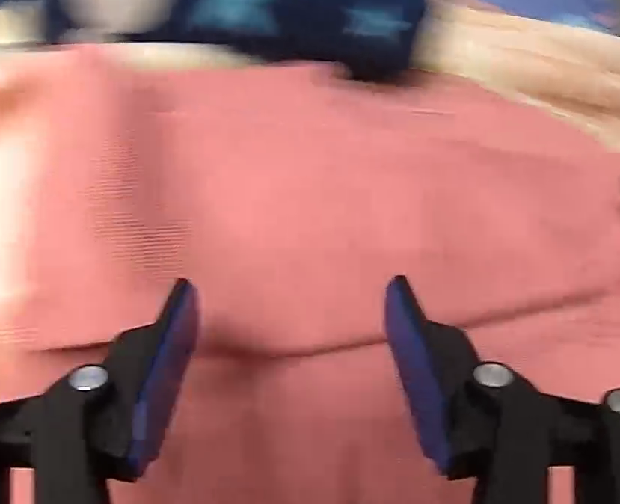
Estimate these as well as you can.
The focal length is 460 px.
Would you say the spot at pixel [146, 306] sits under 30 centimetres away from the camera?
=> Yes
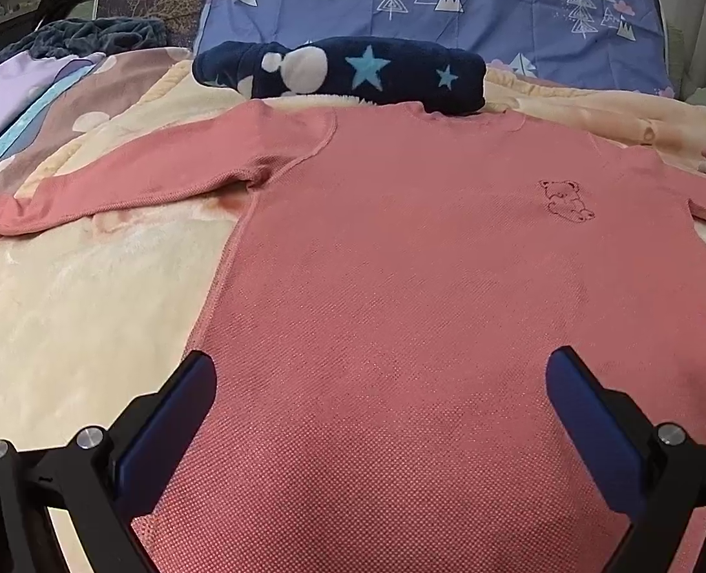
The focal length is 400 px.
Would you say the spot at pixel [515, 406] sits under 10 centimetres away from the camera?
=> No
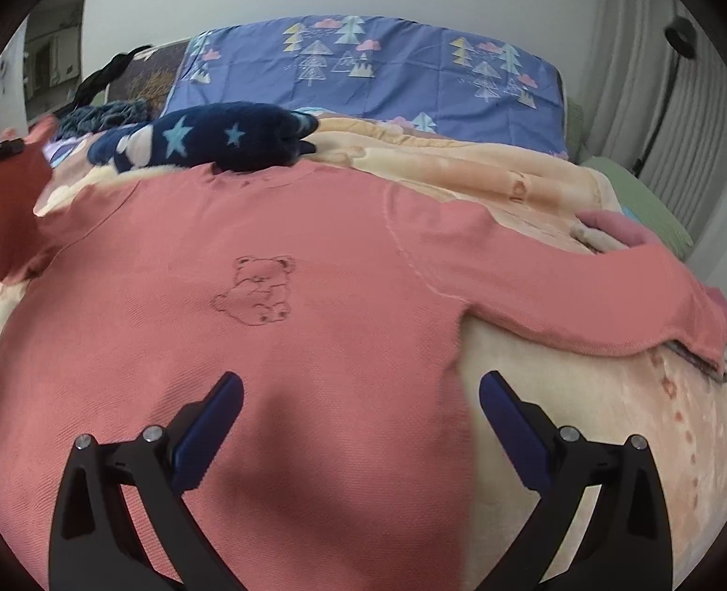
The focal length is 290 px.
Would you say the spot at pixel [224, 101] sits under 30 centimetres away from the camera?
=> No
